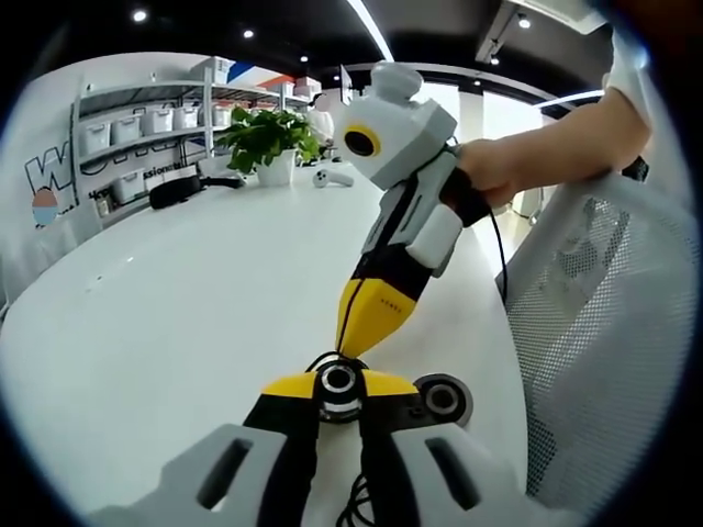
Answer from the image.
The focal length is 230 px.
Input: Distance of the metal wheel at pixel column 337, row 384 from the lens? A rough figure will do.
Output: 12 cm
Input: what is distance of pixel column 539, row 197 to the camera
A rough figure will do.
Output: 299 cm
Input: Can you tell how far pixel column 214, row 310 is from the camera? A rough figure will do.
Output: 20 cm
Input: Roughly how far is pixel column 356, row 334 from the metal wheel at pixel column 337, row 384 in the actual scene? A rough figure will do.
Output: 3 cm
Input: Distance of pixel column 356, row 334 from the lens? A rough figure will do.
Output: 13 cm
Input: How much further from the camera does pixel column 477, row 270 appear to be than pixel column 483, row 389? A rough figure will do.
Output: 14 cm
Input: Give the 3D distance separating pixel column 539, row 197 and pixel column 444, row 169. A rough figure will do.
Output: 465 cm
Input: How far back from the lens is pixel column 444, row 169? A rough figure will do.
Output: 12 cm
